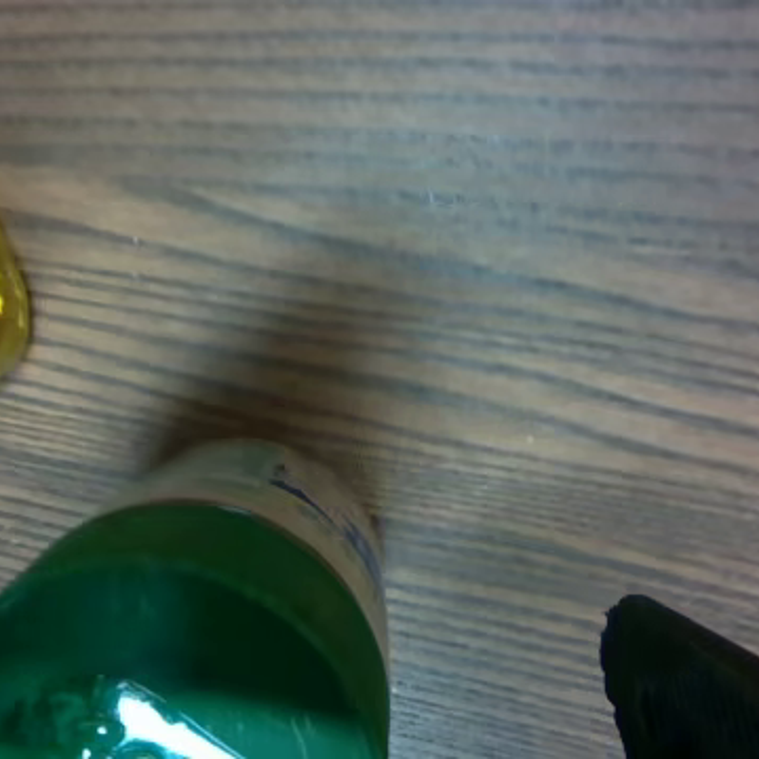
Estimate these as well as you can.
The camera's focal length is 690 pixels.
Input: What depth does the camera see the green bottle at (centimetres)? Answer in JSON.
Output: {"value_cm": 8.6}
Input: is the green bottle on the gripper's right side
Answer in JSON.
Output: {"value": false}
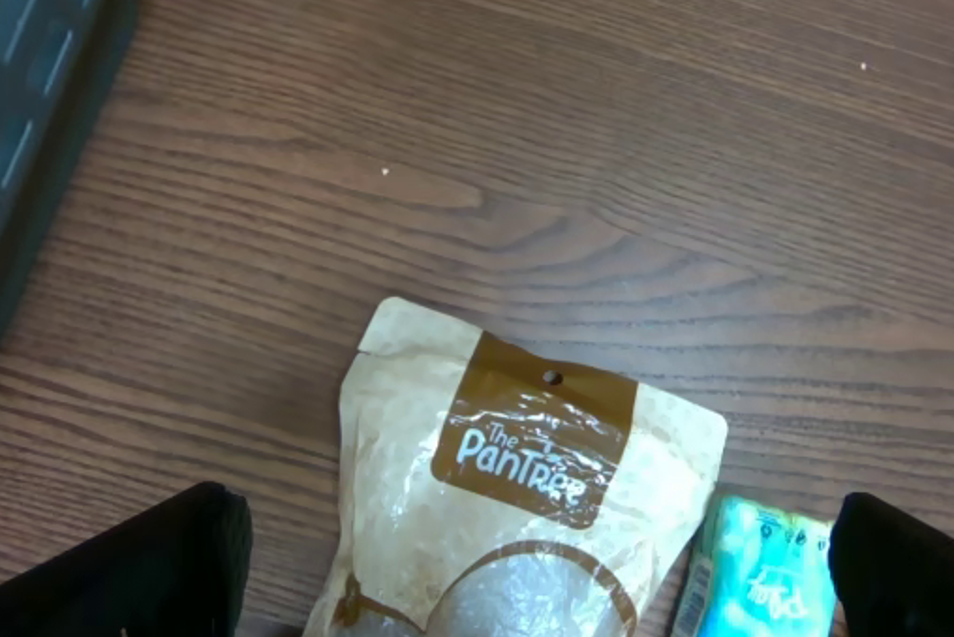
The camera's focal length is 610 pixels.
Input: What depth does the camera see the small teal packet at (centimetres)? Answer in JSON.
Output: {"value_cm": 23.0}
Input: is the small teal packet on the gripper's right side
Answer in JSON.
Output: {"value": true}
